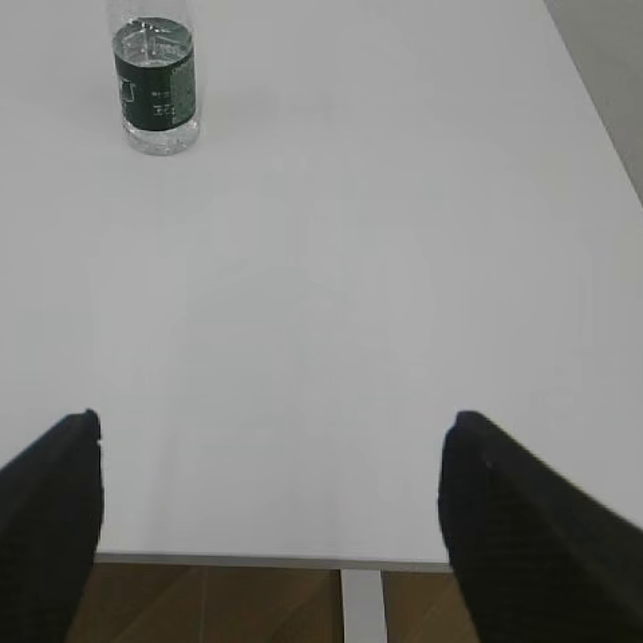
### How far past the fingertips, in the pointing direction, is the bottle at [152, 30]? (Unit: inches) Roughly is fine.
15 inches.

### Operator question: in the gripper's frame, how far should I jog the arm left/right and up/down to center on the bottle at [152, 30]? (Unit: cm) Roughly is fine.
7 centimeters left, 5 centimeters up.

